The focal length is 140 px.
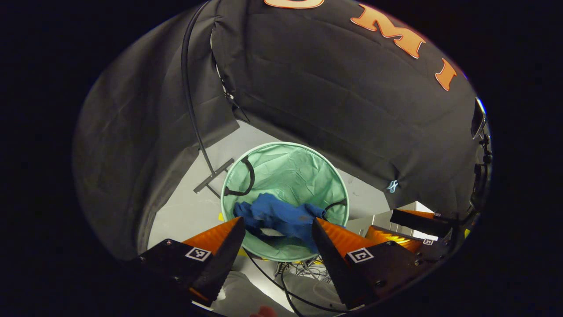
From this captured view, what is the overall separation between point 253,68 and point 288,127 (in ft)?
1.63

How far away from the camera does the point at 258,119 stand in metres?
0.97

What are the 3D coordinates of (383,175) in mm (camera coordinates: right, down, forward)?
(860, 147, 940)

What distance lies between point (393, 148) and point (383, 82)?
0.51 metres

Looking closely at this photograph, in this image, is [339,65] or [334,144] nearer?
[339,65]

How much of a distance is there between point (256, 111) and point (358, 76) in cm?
68.7

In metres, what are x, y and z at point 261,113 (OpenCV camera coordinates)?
(-0.134, -0.364, 0.905)

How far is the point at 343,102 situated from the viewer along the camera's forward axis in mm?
651

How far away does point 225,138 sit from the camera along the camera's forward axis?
0.95 meters

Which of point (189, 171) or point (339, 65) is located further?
point (189, 171)

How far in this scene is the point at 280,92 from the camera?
2.349ft

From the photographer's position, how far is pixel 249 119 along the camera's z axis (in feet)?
3.25

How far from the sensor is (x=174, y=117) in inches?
22.83

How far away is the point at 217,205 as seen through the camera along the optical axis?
717 mm

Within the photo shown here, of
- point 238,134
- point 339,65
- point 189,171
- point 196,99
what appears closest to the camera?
point 339,65

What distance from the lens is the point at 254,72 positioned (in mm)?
634

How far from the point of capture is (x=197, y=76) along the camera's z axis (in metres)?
0.53

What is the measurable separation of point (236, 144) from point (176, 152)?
1.389ft

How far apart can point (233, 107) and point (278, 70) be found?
45.9cm

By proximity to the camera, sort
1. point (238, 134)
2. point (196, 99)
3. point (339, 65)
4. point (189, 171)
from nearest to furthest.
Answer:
point (339, 65), point (196, 99), point (189, 171), point (238, 134)

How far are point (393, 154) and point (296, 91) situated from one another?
31.21 inches

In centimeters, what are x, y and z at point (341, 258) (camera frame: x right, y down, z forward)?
(4.7, 8.5, 7.4)
